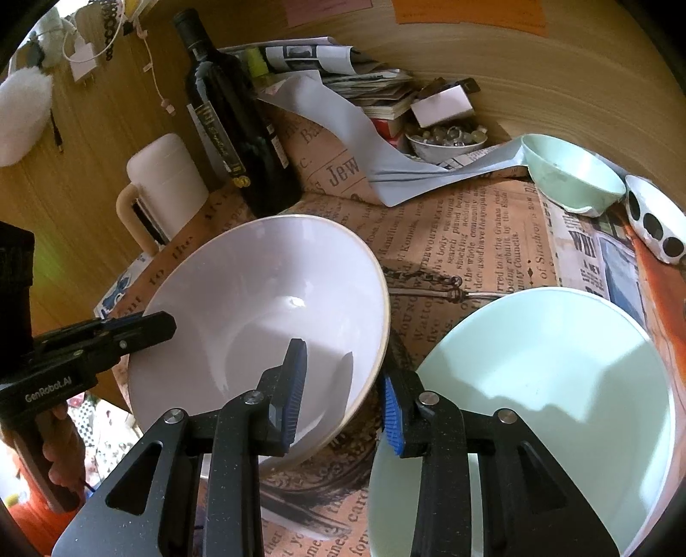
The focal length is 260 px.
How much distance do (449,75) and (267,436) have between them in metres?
0.421

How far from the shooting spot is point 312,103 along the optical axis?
9.82 inches

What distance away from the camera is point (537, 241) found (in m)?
0.186

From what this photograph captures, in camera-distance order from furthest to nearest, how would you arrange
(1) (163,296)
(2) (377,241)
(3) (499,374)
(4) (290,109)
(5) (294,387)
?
(4) (290,109) > (2) (377,241) > (1) (163,296) > (3) (499,374) > (5) (294,387)

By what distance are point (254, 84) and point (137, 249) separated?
0.270m

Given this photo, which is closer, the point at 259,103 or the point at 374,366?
the point at 374,366

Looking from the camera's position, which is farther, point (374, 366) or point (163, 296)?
point (163, 296)

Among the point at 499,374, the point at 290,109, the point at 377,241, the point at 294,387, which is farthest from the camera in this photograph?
the point at 290,109

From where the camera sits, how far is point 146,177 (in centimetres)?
22.8

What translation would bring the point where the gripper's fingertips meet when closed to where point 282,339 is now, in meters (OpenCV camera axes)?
(-0.037, 0.001, 0.043)

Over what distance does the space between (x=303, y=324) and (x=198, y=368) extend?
0.081 m

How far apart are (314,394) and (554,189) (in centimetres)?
29.6

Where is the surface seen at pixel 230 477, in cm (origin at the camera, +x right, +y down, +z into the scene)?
(-2.4, 4.4, 4.5)

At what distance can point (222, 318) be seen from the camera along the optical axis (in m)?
0.181

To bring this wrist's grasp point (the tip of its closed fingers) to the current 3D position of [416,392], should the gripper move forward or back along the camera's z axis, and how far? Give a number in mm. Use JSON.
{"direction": "back", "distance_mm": 49}

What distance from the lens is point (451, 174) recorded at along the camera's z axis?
254 millimetres

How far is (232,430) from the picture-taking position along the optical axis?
0.061 metres

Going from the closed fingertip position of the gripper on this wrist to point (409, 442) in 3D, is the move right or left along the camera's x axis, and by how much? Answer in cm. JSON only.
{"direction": "right", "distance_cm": 1.9}

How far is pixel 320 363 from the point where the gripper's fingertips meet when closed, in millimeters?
27

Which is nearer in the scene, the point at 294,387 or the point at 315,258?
the point at 294,387

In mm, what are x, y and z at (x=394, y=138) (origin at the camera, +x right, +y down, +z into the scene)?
(72, -179, 286)

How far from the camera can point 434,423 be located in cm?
6.3

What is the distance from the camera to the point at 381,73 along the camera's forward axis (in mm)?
228

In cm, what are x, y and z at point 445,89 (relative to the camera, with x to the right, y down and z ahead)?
(12.9, -22.9, 22.9)

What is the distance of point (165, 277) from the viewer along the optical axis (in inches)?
10.93

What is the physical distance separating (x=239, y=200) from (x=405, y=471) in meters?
0.358

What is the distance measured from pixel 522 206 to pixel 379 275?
21.9 cm
